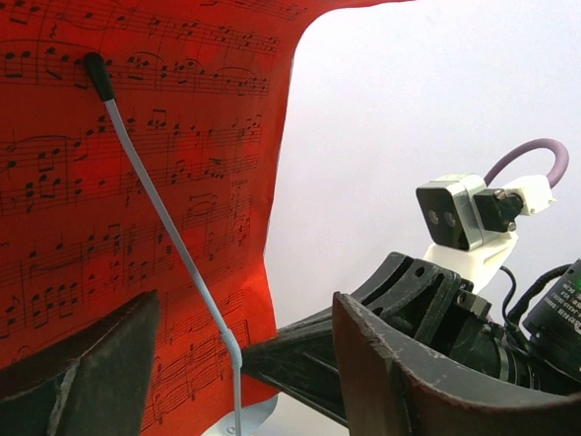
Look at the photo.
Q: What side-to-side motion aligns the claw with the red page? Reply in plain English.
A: I'd say 6.5 cm left.
